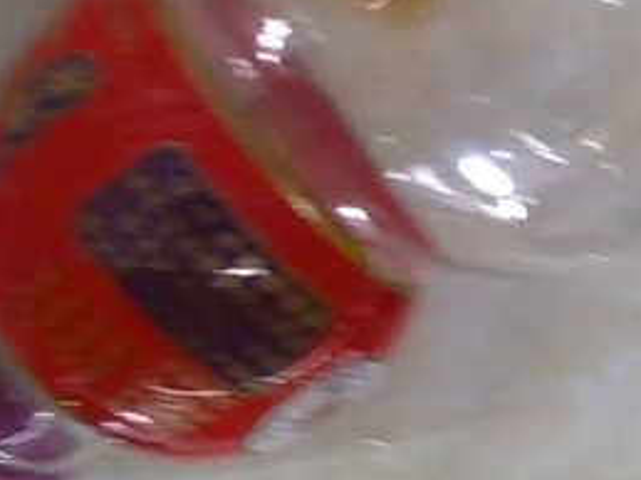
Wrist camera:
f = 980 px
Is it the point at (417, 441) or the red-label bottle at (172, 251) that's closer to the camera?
the red-label bottle at (172, 251)
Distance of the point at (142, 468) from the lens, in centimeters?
16.4 centimeters
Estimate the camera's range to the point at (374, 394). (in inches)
6.7 inches
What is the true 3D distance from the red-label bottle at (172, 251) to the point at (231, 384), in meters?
0.015 meters
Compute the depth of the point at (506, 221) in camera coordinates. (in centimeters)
16.2 centimeters
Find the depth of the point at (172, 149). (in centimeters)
9.8 centimeters
